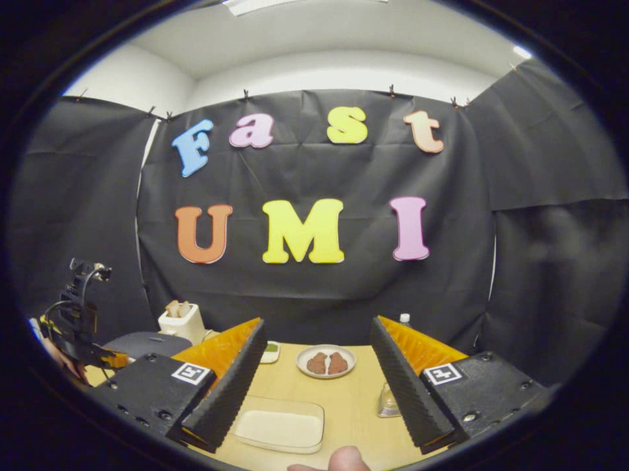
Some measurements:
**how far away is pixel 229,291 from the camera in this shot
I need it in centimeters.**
Roughly 88.2 cm.

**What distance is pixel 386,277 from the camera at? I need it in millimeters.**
The camera is 846 mm from pixel 386,277.

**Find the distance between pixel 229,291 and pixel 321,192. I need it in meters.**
Approximately 0.663 m.

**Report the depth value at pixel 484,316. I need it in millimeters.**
Looks like 718 mm.

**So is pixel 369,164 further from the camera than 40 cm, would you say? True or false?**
True.

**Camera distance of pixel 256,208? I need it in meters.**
Somewhere near 0.925 m.

